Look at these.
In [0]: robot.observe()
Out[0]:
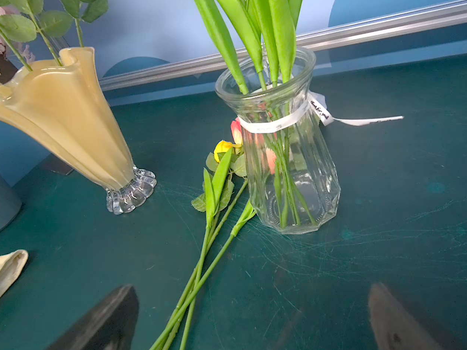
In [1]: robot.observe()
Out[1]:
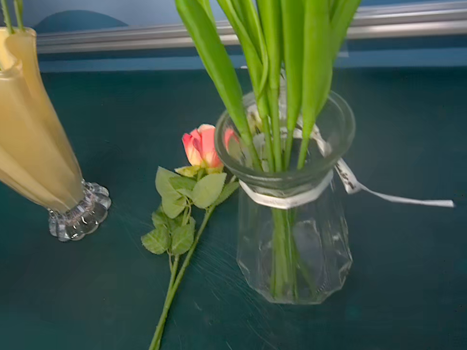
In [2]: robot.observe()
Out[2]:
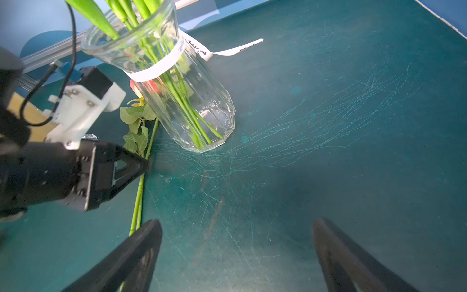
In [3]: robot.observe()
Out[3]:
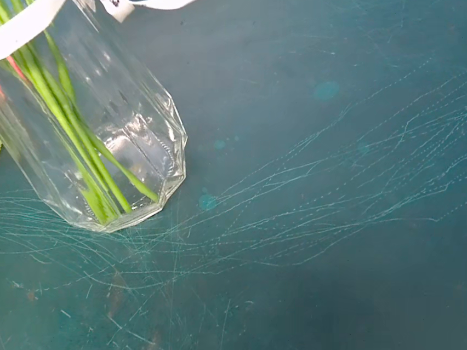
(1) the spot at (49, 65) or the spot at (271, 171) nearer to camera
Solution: the spot at (49, 65)
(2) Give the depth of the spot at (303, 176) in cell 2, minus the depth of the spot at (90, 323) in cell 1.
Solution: -13.0 cm
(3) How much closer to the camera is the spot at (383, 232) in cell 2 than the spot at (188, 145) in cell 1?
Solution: 28.9 cm
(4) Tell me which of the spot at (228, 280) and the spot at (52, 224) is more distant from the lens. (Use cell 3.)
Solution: the spot at (52, 224)
